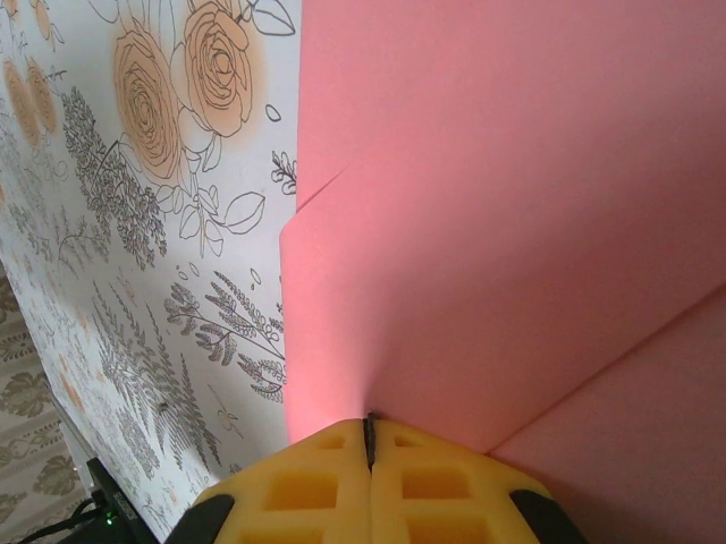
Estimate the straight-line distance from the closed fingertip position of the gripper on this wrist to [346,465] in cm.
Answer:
2.4

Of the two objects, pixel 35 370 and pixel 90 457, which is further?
pixel 35 370

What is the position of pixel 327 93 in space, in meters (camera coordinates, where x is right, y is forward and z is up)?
(-0.006, 0.073, 0.030)

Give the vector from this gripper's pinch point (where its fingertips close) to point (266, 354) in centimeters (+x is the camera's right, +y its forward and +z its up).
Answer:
(-2.8, 2.4, 1.4)

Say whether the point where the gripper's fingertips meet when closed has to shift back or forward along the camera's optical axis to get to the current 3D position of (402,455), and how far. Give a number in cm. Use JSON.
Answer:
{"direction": "back", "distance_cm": 2.0}

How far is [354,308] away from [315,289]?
1.1cm

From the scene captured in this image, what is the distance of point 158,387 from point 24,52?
0.505 feet

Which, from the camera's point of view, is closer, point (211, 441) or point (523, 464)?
point (523, 464)

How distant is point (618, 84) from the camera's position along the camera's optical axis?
1.77 inches

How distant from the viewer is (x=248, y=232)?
4.10 inches

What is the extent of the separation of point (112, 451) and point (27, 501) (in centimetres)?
39.5

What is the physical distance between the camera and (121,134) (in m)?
0.139

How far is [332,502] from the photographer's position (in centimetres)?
7.0

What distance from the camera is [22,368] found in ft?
1.913

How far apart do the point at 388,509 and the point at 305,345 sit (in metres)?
0.050

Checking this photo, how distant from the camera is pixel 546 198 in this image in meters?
0.054

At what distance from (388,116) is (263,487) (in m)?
0.058

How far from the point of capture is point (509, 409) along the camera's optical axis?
0.225ft

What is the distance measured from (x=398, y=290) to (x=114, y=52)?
112 millimetres

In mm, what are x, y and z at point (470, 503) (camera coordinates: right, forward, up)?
(14, 59, -31)

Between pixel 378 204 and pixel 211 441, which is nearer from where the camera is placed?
pixel 378 204

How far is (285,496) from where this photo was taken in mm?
69

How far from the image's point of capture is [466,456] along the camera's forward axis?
0.072 m

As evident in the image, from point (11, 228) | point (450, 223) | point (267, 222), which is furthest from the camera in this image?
point (11, 228)

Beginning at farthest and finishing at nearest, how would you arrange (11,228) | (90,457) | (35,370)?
(35,370) > (90,457) > (11,228)

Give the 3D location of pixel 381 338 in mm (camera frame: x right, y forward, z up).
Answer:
(3, 84, -13)

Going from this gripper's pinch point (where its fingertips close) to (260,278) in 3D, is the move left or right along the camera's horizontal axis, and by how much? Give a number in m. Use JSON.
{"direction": "left", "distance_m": 0.027}
